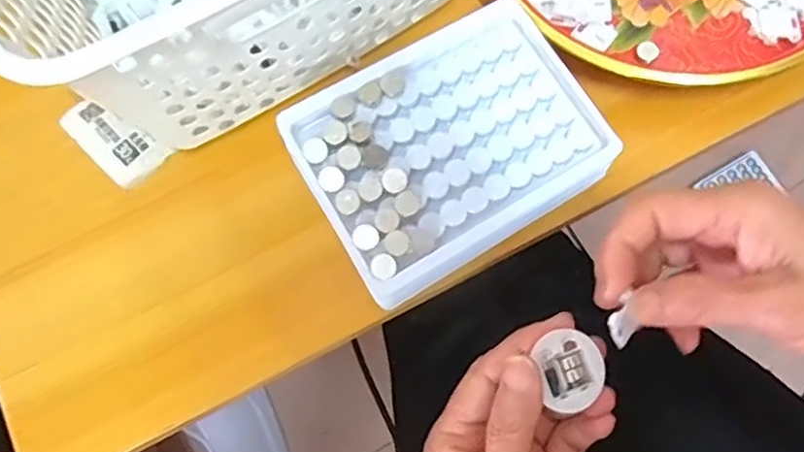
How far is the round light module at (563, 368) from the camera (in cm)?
26.7
